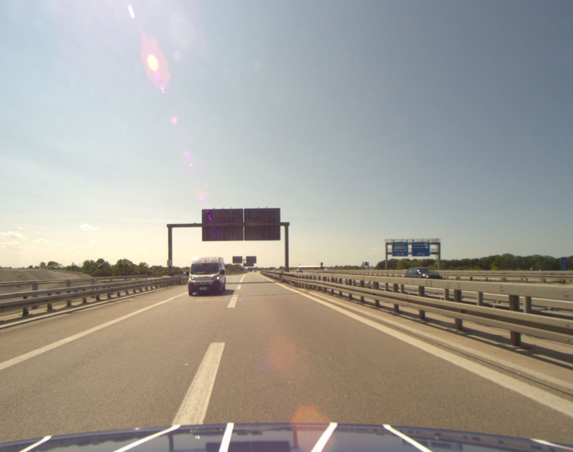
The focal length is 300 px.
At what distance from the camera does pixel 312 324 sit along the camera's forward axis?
883 centimetres

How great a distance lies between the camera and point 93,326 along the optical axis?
8.22 m

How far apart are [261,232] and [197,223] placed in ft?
26.7

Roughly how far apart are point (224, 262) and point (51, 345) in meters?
17.1

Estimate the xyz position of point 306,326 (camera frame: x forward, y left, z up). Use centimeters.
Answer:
(846, -54, -281)

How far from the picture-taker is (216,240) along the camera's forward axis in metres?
38.1

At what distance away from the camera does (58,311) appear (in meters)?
10.7

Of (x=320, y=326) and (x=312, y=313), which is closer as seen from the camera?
(x=320, y=326)

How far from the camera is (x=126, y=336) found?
6.96 m

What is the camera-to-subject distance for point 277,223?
3866 centimetres

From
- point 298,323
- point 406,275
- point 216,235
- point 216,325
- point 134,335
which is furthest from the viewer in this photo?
point 216,235

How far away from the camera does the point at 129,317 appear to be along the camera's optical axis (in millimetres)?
9918

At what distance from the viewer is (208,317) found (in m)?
9.93

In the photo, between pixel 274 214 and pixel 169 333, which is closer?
pixel 169 333

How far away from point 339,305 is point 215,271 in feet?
29.6

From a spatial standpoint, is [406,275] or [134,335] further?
[406,275]

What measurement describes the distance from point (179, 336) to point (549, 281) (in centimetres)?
2882

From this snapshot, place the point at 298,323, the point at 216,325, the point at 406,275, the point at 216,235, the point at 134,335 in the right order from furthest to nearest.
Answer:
the point at 216,235 → the point at 406,275 → the point at 298,323 → the point at 216,325 → the point at 134,335

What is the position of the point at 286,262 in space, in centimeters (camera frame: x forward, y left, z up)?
(3818, 22, -443)

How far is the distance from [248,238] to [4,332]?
31694 millimetres

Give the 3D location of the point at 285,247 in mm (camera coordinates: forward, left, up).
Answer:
(38399, 291, -2600)

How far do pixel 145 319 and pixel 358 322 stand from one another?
22.5 feet

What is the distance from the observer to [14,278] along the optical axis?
58130 mm
